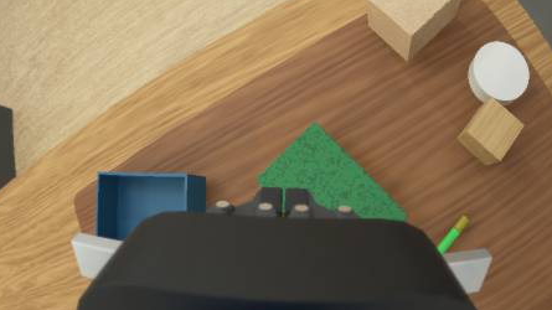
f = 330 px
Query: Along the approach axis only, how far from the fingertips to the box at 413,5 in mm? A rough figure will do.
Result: 146
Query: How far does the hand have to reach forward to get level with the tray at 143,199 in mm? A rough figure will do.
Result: 186
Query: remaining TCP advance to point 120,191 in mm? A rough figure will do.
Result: 197
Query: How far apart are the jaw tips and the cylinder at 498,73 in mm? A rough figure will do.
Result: 234
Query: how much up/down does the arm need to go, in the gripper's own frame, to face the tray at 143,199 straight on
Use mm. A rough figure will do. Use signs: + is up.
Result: -103
